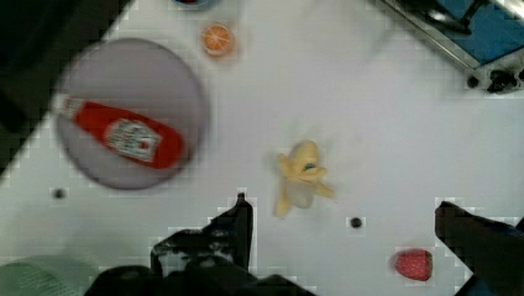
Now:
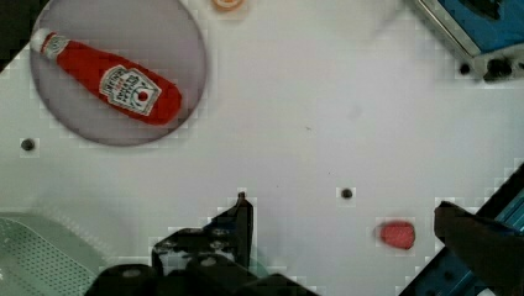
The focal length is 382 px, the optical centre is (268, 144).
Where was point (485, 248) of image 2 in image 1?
on the gripper
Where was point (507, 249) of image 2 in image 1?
on the gripper
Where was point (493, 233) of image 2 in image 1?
on the gripper
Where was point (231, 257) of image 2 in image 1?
on the gripper
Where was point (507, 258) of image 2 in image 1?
on the gripper
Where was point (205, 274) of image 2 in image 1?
on the gripper
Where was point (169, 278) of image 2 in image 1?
on the gripper
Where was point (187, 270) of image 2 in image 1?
on the gripper
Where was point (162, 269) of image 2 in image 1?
on the gripper
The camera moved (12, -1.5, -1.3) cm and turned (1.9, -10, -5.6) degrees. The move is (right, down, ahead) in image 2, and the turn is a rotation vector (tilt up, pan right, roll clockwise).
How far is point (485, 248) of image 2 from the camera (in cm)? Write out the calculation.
Match in image 1: it moves with the camera, so can't triangulate
Depth by eye ≈ 13.1 cm
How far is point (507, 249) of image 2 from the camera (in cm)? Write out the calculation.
Match in image 1: it moves with the camera, so can't triangulate
Depth by eye ≈ 12.0 cm
